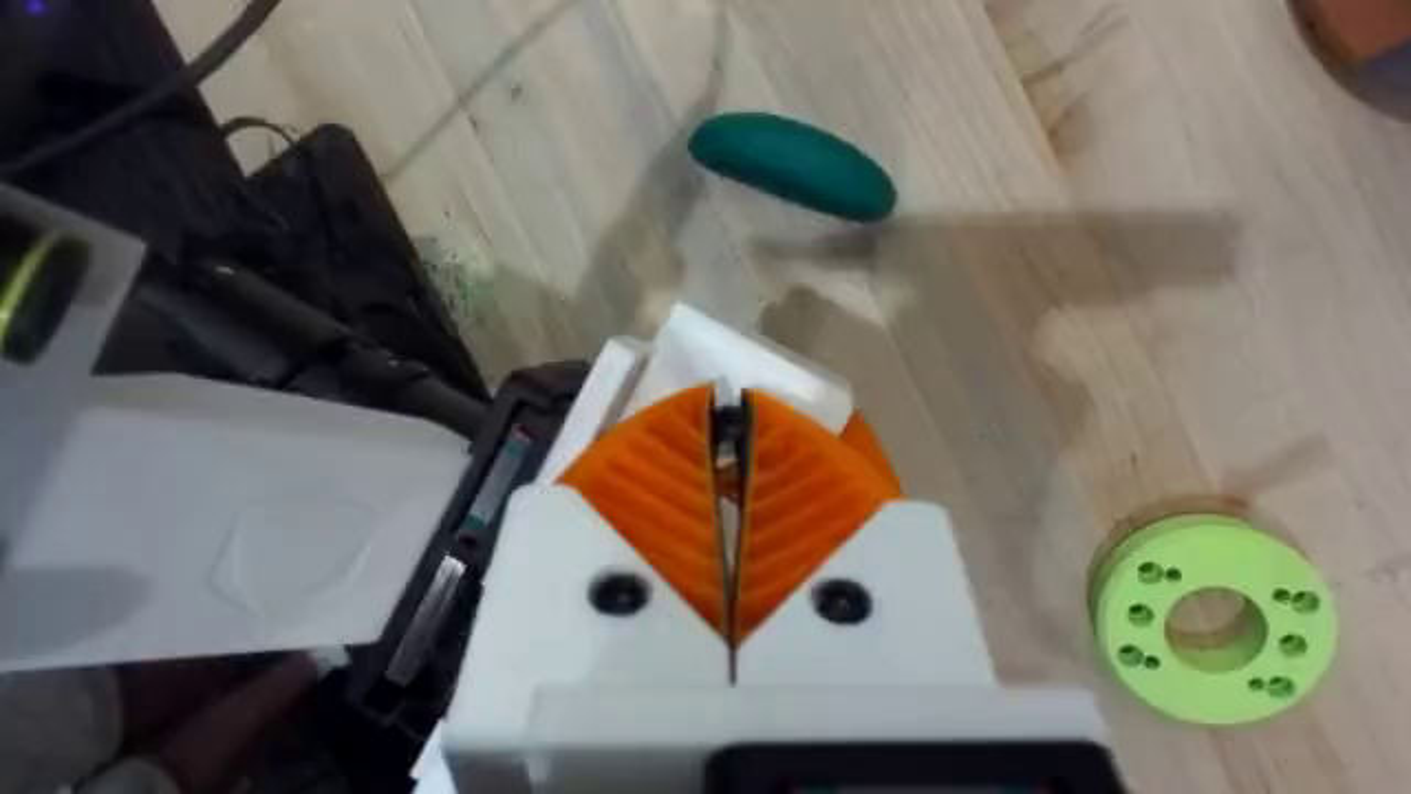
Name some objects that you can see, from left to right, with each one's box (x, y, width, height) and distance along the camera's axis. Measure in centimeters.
1. dark green oval object: [688, 112, 209, 111], 32.7 cm
2. green plastic ring: [1089, 514, 249, 212], 33.4 cm

